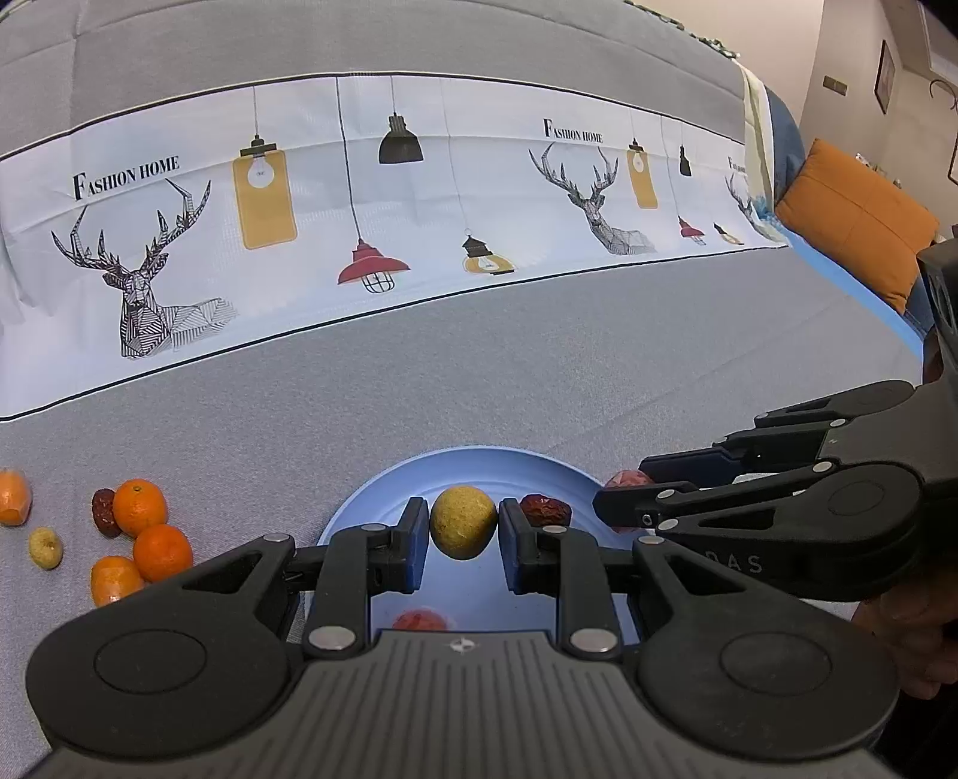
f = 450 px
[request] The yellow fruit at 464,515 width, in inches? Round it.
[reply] 1 in.
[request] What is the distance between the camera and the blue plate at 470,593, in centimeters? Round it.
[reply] 23 cm.
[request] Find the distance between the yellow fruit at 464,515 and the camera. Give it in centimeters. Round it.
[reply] 14 cm.
